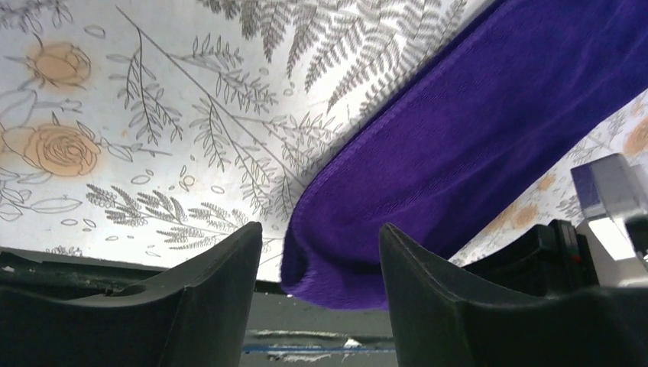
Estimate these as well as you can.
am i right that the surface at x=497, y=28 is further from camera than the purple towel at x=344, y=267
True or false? False
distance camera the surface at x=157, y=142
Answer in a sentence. It's 6.5 inches away.
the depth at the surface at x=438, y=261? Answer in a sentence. It's roughly 3.8 inches from the lens.
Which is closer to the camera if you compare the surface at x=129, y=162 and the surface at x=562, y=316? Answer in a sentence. That's the surface at x=562, y=316.
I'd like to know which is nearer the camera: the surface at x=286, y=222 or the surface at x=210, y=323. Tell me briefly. The surface at x=210, y=323, I think.
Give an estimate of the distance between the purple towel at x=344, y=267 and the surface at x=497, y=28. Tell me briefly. Roughly 7.0 inches in a straight line.
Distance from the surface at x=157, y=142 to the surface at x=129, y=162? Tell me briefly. About 0.7 inches.
